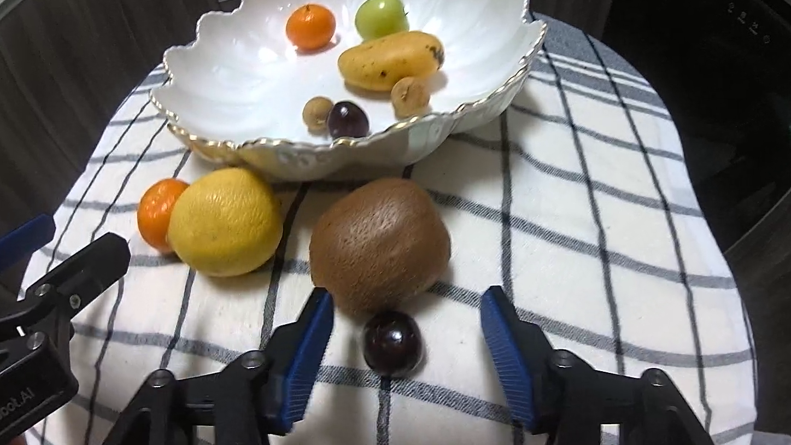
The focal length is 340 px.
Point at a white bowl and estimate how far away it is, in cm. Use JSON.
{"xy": [238, 89], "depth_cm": 25.0}
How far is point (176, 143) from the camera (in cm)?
23.4
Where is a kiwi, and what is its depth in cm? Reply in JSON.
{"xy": [381, 244], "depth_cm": 12.7}
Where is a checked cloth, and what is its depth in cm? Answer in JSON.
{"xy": [566, 202], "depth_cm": 18.8}
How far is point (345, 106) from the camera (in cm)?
19.4
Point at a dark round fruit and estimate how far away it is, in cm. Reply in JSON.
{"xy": [390, 338], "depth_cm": 12.7}
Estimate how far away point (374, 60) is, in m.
0.213
